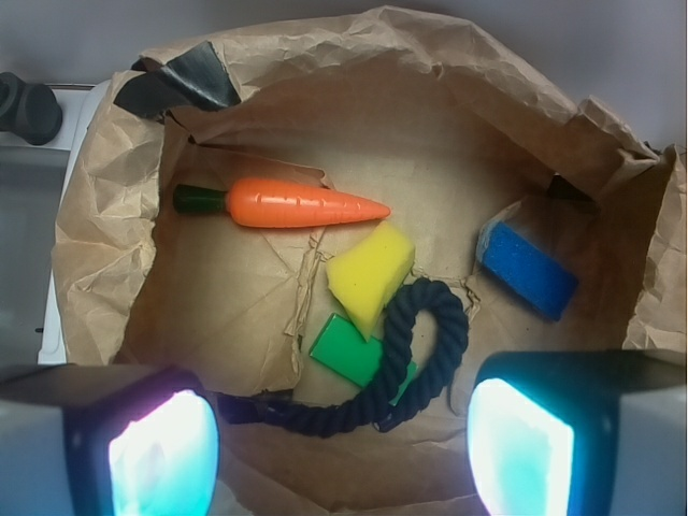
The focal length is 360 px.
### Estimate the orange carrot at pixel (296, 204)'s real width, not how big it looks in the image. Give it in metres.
0.029 m

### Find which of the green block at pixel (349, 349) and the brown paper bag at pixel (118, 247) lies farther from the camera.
the green block

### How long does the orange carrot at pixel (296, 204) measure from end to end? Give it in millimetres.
131 mm

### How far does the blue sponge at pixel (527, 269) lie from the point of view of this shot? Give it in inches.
8.0 in

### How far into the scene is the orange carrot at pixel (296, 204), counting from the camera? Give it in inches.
8.2 in

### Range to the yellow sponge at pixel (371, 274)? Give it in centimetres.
19.9 cm

